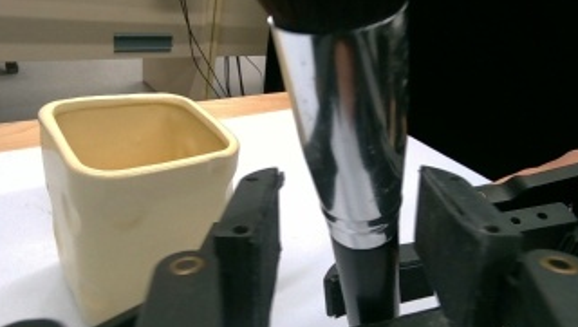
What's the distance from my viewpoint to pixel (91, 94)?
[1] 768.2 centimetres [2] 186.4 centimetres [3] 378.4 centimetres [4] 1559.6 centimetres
2

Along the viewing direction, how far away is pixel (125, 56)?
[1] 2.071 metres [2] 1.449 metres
2

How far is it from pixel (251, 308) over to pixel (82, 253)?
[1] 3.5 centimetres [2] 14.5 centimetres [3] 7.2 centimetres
2

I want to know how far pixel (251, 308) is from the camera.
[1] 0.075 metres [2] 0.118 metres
1

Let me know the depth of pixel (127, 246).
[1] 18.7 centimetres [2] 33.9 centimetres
1

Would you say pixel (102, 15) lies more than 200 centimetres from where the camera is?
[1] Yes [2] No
2

